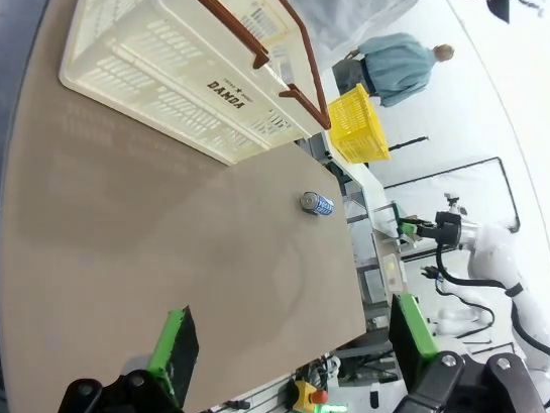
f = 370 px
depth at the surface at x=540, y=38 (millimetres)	2947
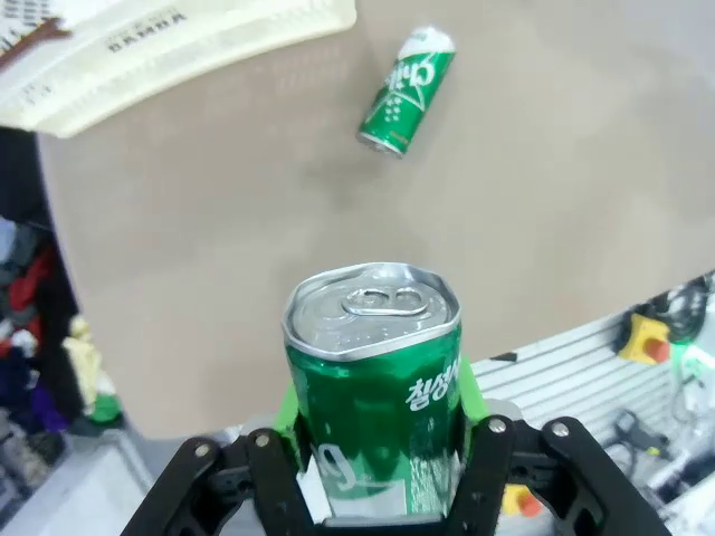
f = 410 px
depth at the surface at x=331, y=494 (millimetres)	125
